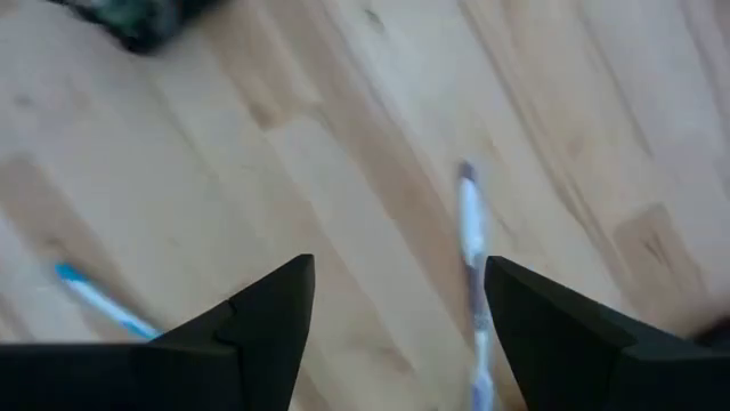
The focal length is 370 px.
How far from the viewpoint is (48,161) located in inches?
9.56

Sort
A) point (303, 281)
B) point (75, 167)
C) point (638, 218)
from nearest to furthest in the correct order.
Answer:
point (303, 281)
point (75, 167)
point (638, 218)

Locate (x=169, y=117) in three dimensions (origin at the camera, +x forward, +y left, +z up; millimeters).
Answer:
(244, 130, 60)

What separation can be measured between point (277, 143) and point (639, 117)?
0.26 meters

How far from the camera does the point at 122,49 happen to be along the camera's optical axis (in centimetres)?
23.6

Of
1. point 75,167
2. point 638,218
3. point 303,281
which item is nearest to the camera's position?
point 303,281

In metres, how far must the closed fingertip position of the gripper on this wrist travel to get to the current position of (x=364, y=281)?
0.16

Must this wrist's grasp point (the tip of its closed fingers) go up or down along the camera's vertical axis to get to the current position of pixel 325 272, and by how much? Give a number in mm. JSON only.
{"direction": "down", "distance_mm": 28}

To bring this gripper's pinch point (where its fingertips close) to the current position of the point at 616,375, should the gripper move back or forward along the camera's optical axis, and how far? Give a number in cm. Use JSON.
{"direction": "back", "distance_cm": 5.1}

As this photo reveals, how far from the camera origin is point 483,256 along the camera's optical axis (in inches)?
10.45

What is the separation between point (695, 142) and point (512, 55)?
0.15 metres

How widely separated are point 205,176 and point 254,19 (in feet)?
0.35

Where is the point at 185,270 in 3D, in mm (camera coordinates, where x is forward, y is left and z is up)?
(257, 125, -44)

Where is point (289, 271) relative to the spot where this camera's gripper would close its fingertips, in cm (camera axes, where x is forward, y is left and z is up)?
(-1.8, 2.9, 0.3)

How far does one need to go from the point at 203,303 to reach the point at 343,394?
0.401 feet

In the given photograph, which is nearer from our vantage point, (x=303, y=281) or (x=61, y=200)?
(x=303, y=281)

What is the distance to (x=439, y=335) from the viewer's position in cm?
27.3

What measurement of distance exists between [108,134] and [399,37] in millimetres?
203

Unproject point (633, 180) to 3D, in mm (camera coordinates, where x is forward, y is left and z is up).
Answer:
(266, -195, 19)

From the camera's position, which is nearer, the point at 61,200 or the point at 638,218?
the point at 61,200

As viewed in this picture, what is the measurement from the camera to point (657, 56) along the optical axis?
25.6cm

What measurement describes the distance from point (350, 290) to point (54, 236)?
8.07 inches

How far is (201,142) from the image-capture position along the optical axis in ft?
0.81

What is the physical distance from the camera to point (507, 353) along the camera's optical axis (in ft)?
0.31

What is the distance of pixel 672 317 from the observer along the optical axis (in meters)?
0.28

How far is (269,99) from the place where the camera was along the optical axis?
246 millimetres

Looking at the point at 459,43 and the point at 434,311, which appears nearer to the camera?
the point at 459,43
